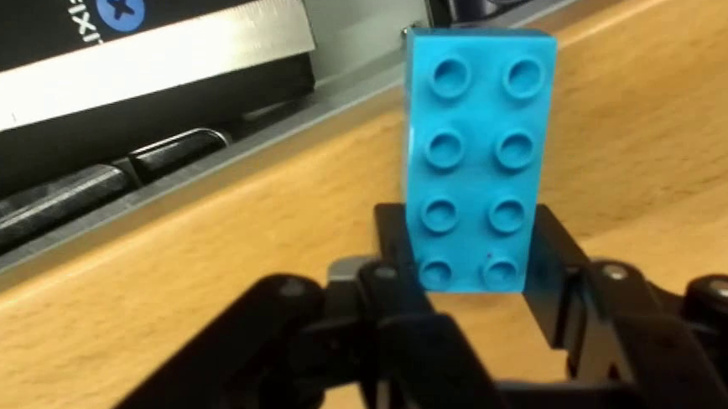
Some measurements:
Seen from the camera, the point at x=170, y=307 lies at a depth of 21.0cm.
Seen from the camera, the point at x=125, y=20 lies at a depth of 29.6cm.
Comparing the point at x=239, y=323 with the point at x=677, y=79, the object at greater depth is the point at x=677, y=79.
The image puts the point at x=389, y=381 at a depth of 9.3cm.
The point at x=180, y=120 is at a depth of 32.2cm.
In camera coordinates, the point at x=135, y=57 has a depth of 30.3cm.
